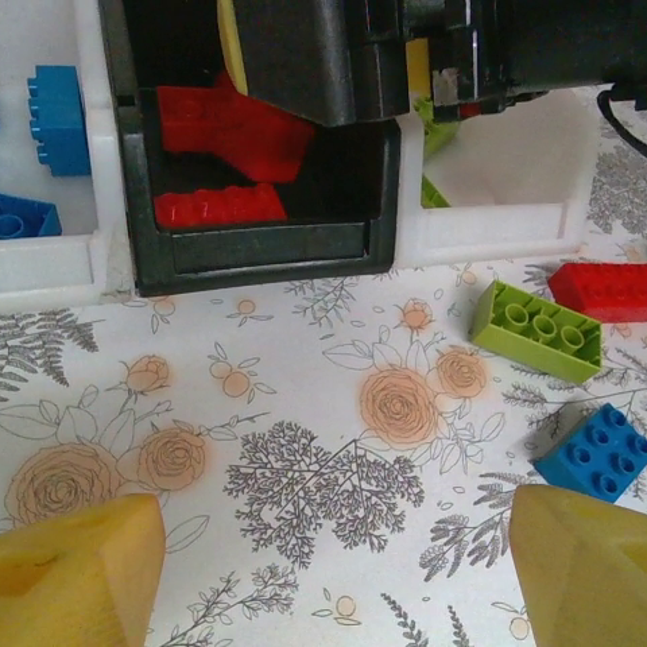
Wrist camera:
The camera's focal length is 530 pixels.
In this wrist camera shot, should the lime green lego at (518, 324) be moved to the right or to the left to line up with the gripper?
Left

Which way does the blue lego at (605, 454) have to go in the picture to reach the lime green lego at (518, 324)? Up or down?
Up

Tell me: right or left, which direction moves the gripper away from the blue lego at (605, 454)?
Left

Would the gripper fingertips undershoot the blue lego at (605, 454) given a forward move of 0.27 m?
Nope

